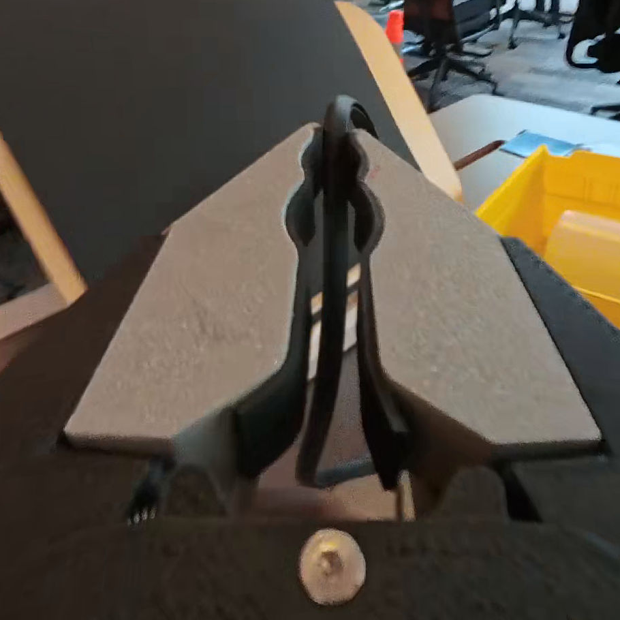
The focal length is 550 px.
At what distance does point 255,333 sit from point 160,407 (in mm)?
15

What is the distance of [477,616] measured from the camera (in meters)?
0.053

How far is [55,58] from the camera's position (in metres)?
0.316

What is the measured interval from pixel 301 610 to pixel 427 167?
0.458 metres

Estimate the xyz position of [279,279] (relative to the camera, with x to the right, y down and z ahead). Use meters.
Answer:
(-0.005, -0.006, 0.088)

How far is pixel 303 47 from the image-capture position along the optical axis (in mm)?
410

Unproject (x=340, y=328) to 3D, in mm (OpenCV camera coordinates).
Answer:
(8, 2, 137)

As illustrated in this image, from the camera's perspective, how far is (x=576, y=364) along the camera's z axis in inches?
2.95

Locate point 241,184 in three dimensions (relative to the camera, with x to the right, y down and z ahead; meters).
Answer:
(-0.013, -0.026, 0.106)

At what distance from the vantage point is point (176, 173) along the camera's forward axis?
1.146ft

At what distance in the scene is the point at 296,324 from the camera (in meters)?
0.081

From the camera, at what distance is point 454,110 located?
2.928 feet

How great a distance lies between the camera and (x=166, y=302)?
0.279 feet

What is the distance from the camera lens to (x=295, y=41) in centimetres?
40.7
